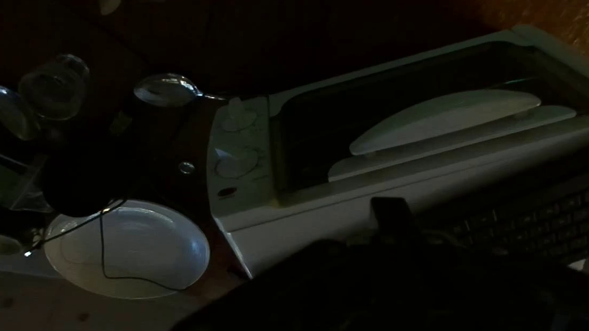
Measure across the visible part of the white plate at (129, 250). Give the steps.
Physical size ≈ 22.5 cm
Edge pixels: (54, 269), (204, 235)
Size in pixels = √((204 - 54)² + (269 - 235)²) = 154 px
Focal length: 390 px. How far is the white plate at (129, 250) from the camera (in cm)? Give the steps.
Depth = focal length · physical size / size in pixels = 390 · 22.5 / 154 = 57.0 cm
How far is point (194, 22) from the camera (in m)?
0.408
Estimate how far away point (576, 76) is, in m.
0.345
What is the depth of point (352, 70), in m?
0.468
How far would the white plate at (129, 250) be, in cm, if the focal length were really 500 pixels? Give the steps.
Depth = focal length · physical size / size in pixels = 500 · 22.5 / 154 = 73.1 cm
